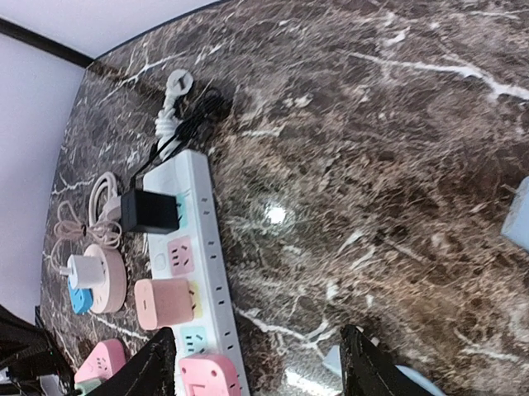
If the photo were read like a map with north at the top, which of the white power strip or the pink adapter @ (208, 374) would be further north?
The white power strip
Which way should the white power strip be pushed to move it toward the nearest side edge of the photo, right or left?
Left
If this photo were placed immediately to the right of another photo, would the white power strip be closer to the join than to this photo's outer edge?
Yes
